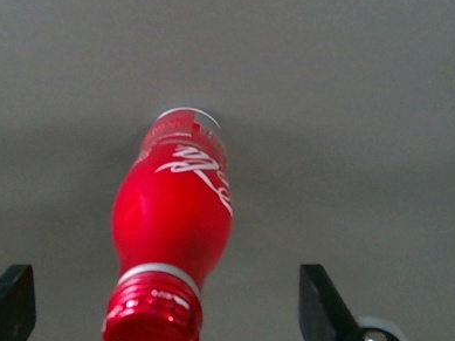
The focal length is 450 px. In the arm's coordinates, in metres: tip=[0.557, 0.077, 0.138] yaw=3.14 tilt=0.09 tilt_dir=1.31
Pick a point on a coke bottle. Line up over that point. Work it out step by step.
Coke bottle: at (171, 211)
Spot straight below the gripper: (161, 272)
Gap right in the image ≈ 0.005 m
Gap up in the image ≈ 0.023 m
Image right, in the arm's axes = (cos(yaw), sin(yaw)) = (cos(3.14), sin(3.14)) = (-1.000, 0.002)
Image up, in the arm's axes = (-sin(yaw), cos(yaw)) = (-0.002, -1.000)
Move = gap right * image right + gap up * image up = 0.005 * (-1.000, 0.002) + 0.023 * (-0.002, -1.000) = (-0.005, -0.023) m
Goal = tip + move = (0.557, 0.077) + (-0.005, -0.023) = (0.552, 0.054) m
Distance to move = sqrt((-0.005)^2 + (-0.023)^2) = 0.024 m
Lined up before moving (within 0.02 m)? 0.024 >= 0.02, so no
